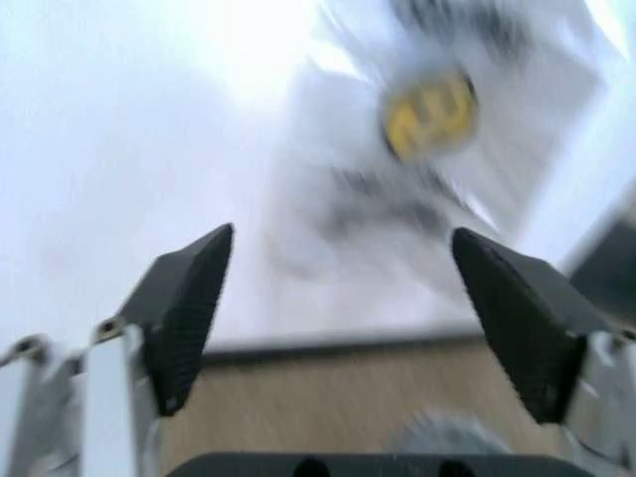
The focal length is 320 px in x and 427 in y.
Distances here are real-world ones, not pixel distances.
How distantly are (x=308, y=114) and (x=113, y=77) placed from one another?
0.18 m

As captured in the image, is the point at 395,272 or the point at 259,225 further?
the point at 395,272

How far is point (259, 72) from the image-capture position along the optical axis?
1.025 ft

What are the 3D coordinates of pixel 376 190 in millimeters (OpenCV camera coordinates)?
(74, -47, 399)

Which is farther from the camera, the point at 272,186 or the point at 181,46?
the point at 272,186

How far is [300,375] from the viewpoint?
23.87 inches

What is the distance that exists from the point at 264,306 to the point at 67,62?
33.1cm

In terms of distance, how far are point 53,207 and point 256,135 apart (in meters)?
0.22

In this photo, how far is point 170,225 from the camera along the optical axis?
383 millimetres

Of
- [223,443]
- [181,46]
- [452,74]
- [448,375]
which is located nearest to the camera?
[181,46]

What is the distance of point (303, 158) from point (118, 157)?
188 millimetres

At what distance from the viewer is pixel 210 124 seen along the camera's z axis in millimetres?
329

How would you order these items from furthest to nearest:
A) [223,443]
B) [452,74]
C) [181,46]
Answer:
[223,443] > [452,74] > [181,46]

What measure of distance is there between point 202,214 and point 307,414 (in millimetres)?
338

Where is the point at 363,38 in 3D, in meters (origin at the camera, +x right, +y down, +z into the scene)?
(0.044, -0.143, 0.304)

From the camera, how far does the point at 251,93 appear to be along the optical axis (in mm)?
322

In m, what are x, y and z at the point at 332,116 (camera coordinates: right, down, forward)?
(0.016, -0.096, 0.334)

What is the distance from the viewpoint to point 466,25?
0.32 meters

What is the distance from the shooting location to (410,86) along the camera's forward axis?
33.4 cm

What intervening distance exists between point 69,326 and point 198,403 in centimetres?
20.3

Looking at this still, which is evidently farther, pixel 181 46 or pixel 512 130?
pixel 512 130

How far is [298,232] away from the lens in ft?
1.30

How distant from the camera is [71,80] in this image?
27.8 cm
